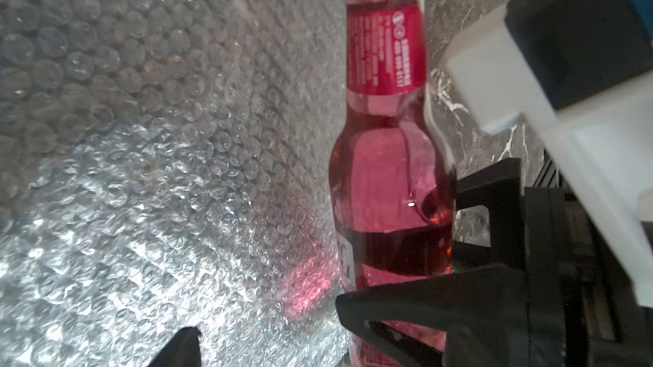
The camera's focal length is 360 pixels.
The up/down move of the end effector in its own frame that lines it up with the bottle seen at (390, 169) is 0.022 metres up.
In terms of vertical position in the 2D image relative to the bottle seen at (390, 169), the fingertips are further down.
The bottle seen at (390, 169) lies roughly 0.059 metres from the fingertips.
